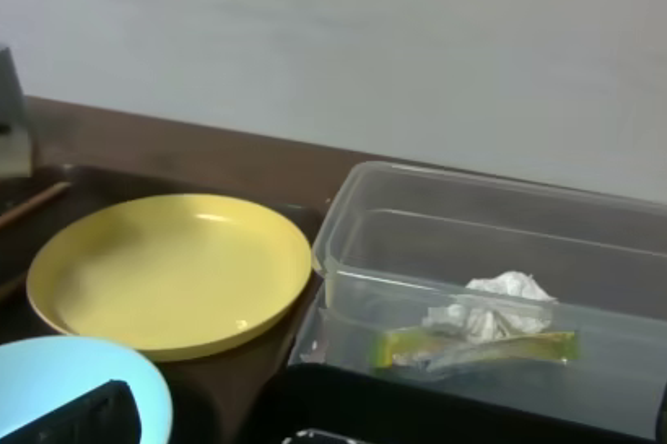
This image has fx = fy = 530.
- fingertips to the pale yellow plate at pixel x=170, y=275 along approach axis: 10.2 inches
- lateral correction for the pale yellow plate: left
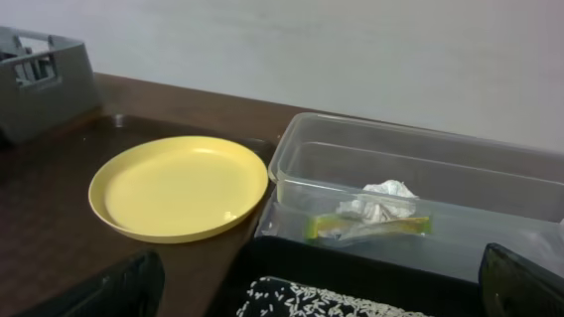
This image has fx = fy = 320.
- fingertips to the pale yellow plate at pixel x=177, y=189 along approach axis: 9.7 inches
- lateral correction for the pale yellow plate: left
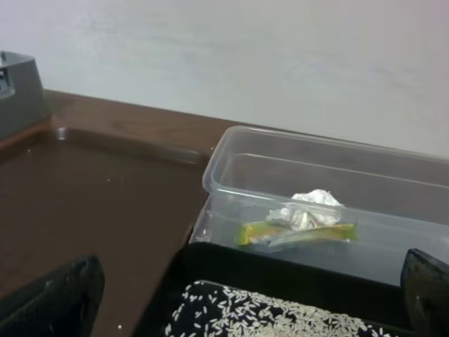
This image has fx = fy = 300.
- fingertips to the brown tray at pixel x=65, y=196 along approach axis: 9.6 inches
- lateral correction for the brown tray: left
